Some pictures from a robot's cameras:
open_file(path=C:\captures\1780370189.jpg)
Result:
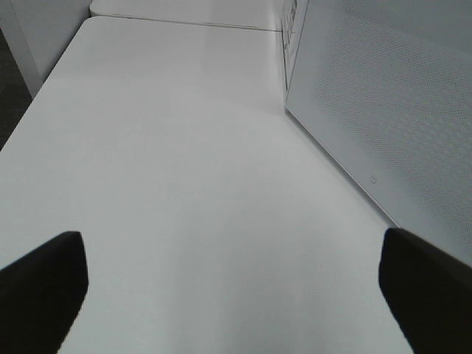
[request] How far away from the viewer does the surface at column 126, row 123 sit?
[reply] 0.517 m
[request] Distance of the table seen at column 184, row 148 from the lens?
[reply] 0.489 m
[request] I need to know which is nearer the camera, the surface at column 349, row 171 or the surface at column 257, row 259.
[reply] the surface at column 257, row 259
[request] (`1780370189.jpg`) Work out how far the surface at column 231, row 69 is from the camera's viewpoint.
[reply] 0.628 m
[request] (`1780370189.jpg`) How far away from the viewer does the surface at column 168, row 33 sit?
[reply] 0.702 m
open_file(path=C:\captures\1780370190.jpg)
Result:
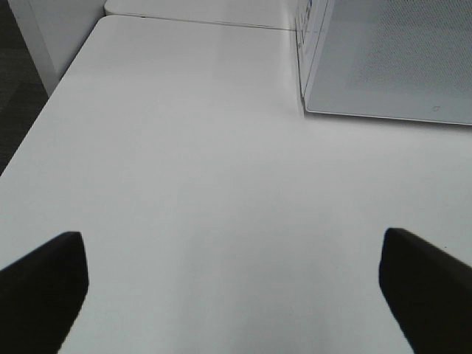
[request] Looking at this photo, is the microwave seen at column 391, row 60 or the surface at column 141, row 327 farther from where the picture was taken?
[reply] the microwave seen at column 391, row 60
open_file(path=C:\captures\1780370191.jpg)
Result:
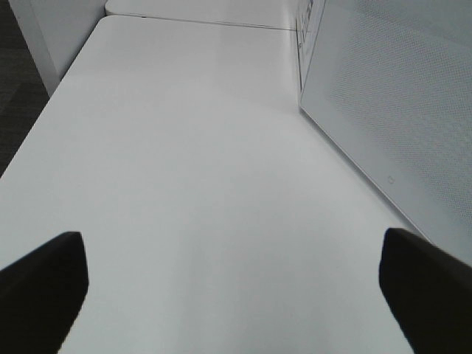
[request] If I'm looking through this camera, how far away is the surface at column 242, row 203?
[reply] 0.419 m
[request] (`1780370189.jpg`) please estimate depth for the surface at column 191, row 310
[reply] 0.342 m
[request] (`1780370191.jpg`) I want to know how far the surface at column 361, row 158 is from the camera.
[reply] 0.456 m
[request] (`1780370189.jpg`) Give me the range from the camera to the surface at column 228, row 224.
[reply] 0.409 m
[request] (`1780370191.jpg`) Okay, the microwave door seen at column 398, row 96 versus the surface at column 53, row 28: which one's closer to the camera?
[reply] the microwave door seen at column 398, row 96
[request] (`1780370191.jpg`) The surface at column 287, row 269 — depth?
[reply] 0.367 m
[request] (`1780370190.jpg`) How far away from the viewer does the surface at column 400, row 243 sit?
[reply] 0.110 m
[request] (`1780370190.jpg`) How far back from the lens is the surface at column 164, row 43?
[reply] 0.643 m
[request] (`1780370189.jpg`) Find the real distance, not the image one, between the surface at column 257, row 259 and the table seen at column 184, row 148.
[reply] 0.185 m
